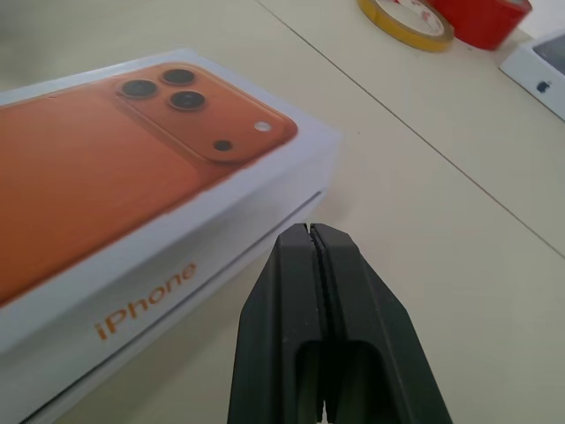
What depth does the camera see the point at x=154, y=345 at?
Answer: 11.6cm.
distance camera the point at x=253, y=295
Answer: 7.5cm.
closest to cam between the point at x=57, y=352 and the point at x=215, y=246?
Answer: The point at x=57, y=352.
depth of the point at x=144, y=337
Answer: 10.7cm.
Taking 7cm as the threshold, is the point at x=184, y=56 beyond it from the camera? Return a boolean.
Answer: True
